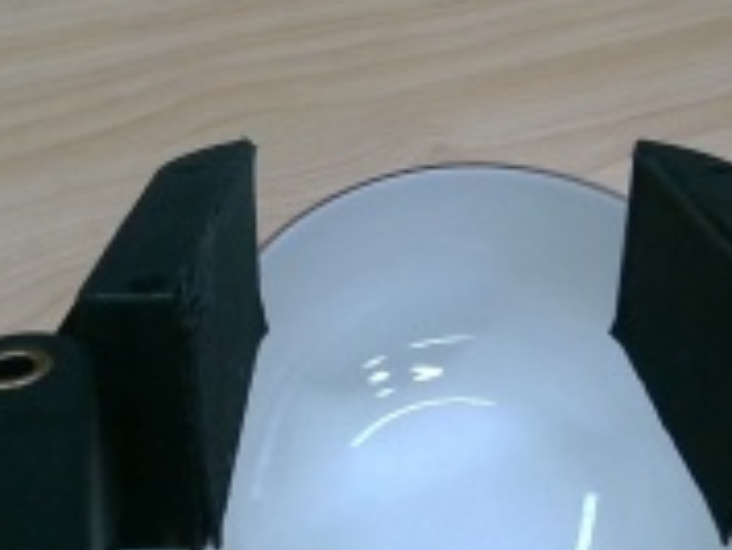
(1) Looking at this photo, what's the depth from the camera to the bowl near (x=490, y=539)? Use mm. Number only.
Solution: 204
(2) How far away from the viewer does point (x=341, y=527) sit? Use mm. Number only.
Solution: 200
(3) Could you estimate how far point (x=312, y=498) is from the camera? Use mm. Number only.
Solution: 199
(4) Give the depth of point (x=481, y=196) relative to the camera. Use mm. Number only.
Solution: 183
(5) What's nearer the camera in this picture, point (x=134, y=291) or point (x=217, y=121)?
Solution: point (x=134, y=291)
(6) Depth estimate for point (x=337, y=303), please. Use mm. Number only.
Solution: 186
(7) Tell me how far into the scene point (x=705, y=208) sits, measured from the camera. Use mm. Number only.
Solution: 91
